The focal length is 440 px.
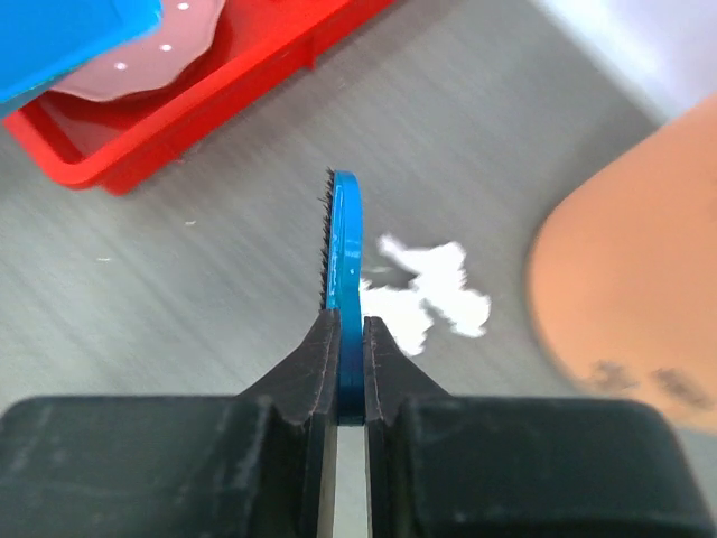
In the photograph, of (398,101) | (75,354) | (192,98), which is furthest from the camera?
(398,101)

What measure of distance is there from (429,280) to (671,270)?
0.581 feet

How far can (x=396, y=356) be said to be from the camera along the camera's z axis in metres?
0.10

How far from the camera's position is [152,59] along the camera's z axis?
0.37 meters

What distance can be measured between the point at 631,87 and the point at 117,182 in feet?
1.58

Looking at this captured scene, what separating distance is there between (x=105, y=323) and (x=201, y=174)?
0.14m

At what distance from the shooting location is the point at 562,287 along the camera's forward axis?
323 millimetres

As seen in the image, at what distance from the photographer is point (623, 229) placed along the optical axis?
0.26 m

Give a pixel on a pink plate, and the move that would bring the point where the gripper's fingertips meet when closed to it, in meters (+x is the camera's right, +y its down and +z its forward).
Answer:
[146, 67], offset (-0.179, -0.189, 0.220)

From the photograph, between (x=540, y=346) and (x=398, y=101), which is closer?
(x=540, y=346)

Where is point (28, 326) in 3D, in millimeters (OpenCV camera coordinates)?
(-254, 45, 333)

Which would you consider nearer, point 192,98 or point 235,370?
point 192,98

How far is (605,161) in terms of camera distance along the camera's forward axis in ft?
1.36

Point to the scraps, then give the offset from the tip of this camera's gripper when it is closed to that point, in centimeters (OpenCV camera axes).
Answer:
(431,291), offset (6.2, 0.1, 21.6)

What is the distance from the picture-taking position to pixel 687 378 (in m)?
0.23

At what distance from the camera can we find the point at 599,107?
42.6cm

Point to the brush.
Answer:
(342, 252)

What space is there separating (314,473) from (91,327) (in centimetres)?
33.6

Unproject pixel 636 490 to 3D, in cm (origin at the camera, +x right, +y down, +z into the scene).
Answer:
(1.9, 1.5, 3.0)

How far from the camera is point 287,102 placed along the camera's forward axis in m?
0.39
